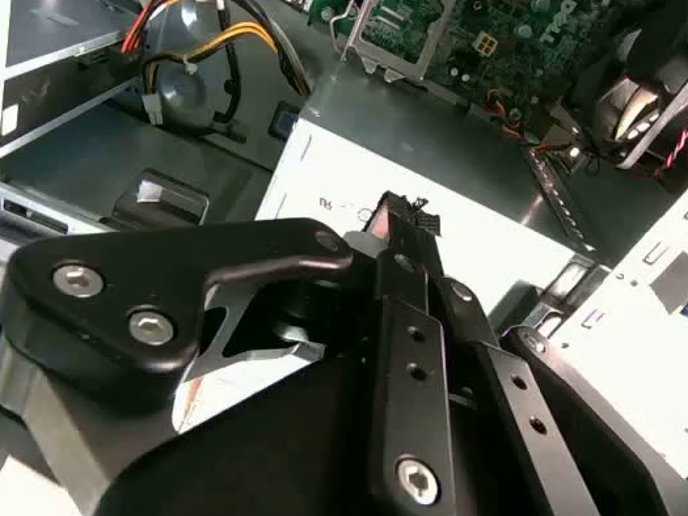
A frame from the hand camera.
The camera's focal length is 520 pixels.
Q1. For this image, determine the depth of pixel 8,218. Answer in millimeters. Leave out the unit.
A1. 222

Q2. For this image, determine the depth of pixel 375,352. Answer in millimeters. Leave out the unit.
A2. 86

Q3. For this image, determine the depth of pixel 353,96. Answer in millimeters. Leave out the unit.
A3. 247

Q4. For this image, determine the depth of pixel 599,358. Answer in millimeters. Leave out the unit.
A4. 442

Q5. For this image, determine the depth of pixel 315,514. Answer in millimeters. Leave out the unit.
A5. 62

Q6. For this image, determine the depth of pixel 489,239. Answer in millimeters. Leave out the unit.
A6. 214

